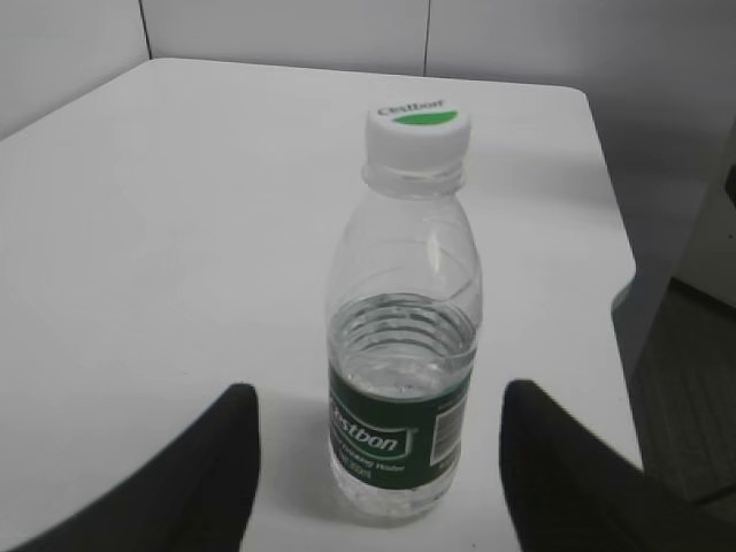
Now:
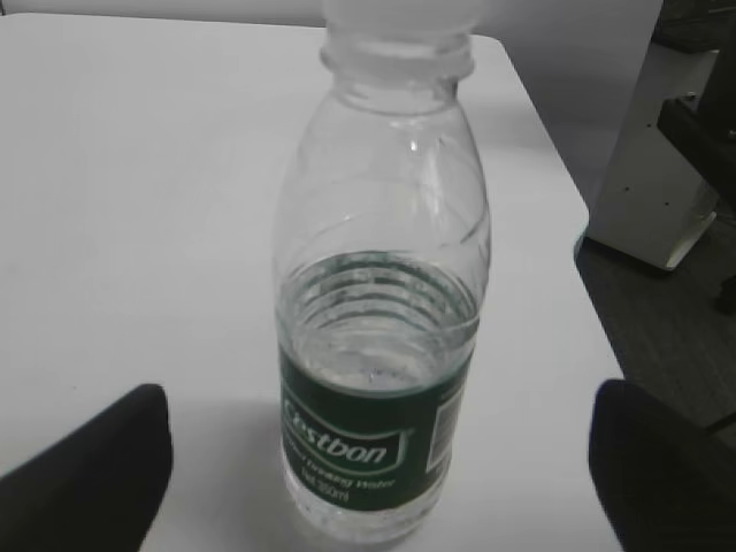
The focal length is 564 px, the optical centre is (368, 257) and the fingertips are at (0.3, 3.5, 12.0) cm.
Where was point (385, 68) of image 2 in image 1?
[401, 186]
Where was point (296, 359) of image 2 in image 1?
[339, 371]
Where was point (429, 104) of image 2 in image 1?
[434, 203]
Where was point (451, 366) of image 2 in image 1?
[453, 384]
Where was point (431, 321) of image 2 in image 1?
[448, 350]
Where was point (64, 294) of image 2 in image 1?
[180, 303]
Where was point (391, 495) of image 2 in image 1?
[402, 478]
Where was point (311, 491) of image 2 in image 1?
[346, 470]
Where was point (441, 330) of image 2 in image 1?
[453, 357]
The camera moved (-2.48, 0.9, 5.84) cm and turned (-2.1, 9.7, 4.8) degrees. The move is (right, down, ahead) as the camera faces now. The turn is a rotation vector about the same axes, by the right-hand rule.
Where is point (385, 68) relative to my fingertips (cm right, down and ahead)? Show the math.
Same point in image 1: (401, 186)
Lens distortion: small
With the camera's turn undone = (401, 186) rotated by (2.1, -9.7, -4.8) degrees = (298, 166)
Shift in y = 166 - 68 = 98 px
Pixels from centre = 166 - 257 = -91 px
Depth = (focal length * move down - pixels from centre * move ahead) / shift = (564 * 0.9 - (-91) * 5.84) / 98 = (507.6 - (-531.44)) / 98 = 1039.04 / 98 = 10.6 cm
Right of the camera = (x - centre x) * depth / focal length = (385 - 368) * 10.6 / 564 = 0.3 cm
Down from the camera = (y - centre y) * depth / focal length = (68 - 257) * 10.6 / 564 = -3.6 cm
Offset = (right, down, depth) - fingertips = (0.3, -3.6, 10.6) - (0.3, 3.5, 12.0) = (0.0, -7.1, -1.4) cm
Between the fingers? no
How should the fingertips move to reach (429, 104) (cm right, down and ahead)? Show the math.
Same point in image 1: (434, 203)
Lens distortion: small
With the camera's turn undone = (434, 203) rotated by (2.1, -9.7, -4.8) degrees = (333, 181)
Shift in x = 333 - 429 = -96 px
Pixels from centre = 333 - 368 = -35 px
Depth = (focal length * move right - pixels from centre * move ahead) / shift = (564 * (-2.48) - (-35) * 5.84) / (-96) = (-1398.72 - (-204.4)) / (-96) = -1194.32 / (-96) = 12.4 cm
Right of the camera = (x - centre x) * depth / focal length = (429 - 368) * 12.4 / 564 = 1.3 cm
Down from the camera = (y - centre y) * depth / focal length = (104 - 257) * 12.4 / 564 = -3.4 cm
Offset = (right, down, depth) - fingertips = (1.3, -3.4, 12.4) - (0.3, 3.5, 12.0) = (1.0, -6.9, 0.4) cm
Between the fingers? no
